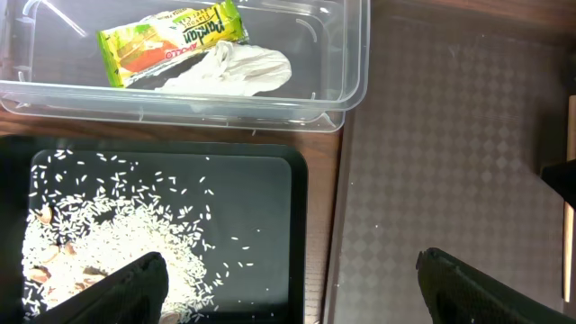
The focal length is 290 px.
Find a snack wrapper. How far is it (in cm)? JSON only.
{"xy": [145, 46], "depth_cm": 27.2}
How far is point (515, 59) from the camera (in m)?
0.340
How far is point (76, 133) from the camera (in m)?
0.282
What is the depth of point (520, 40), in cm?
34.1
